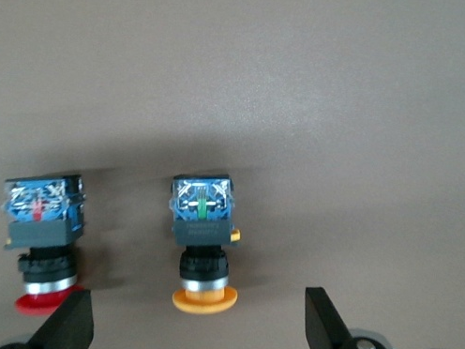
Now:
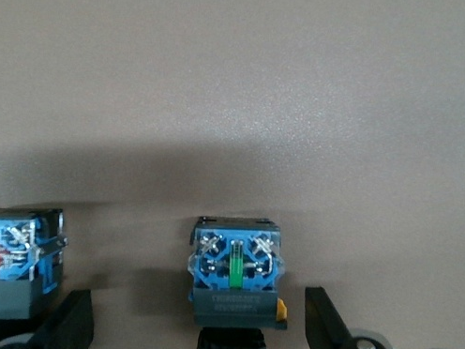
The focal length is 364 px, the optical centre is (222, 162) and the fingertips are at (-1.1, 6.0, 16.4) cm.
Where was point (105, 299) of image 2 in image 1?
[115, 236]
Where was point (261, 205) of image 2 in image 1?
[222, 165]
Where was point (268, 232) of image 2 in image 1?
[223, 180]
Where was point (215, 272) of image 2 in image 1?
[188, 209]
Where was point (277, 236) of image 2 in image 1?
[229, 183]
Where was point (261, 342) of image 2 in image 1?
[221, 254]
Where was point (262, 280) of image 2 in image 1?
[220, 213]
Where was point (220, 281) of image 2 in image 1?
[192, 215]
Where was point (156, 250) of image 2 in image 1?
[148, 199]
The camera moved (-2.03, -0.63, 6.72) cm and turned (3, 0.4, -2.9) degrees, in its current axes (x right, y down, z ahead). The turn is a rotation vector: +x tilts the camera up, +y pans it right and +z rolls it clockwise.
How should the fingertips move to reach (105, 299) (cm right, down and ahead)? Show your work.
Same point in image 1: (115, 236)
Lens distortion: small
Without the rotation = (115, 236) rotated by (-3, -0.4, 2.9) degrees = (107, 251)
Parallax in y = 251 − 299 = -48 px
Pixels from centre = 251 − 162 = 89 px
Depth = (focal length × move down − pixels from centre × move ahead) ÷ parallax = (364 × (-0.63) − 89 × 6.72) ÷ (-48) = (-229.32 − 598.08) ÷ (-48) = -827.4 ÷ (-48) = 17.2 cm
Right of the camera = (x − centre x) × depth ÷ focal length = (105 − 222) × 17.2 ÷ 364 = -5.5 cm
Down from the camera = (y − centre y) × depth ÷ focal length = (299 − 162) × 17.2 ÷ 364 = 6.5 cm
Offset = (right, down, depth) − fingertips = (-5.5, 6.5, 17.2) − (-1.1, 6.0, 16.4) = (-4.4, 0.5, 0.8) cm
Between the fingers? maybe
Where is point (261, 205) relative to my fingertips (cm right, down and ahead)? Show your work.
Same point in image 1: (222, 165)
Lens distortion: small
Without the rotation = (222, 165) rotated by (-3, -0.4, 2.9) degrees = (219, 184)
Parallax in x = 219 − 261 = -42 px
Pixels from centre = 219 − 222 = -3 px
Depth = (focal length × move right − pixels from centre × move ahead) ÷ parallax = (364 × (-2.03) − (-3) × 6.72) ÷ (-42) = (-738.92 − (-20.16)) ÷ (-42) = -718.76 ÷ (-42) = 17.1 cm
Right of the camera = (x − centre x) × depth ÷ focal length = (261 − 222) × 17.1 ÷ 364 = 1.8 cm
Down from the camera = (y − centre y) × depth ÷ focal length = (205 − 162) × 17.1 ÷ 364 = 2.0 cm
Offset = (right, down, depth) − fingertips = (1.8, 2.0, 17.1) − (-1.1, 6.0, 16.4) = (2.9, -4.0, 0.7) cm
Between the fingers? no
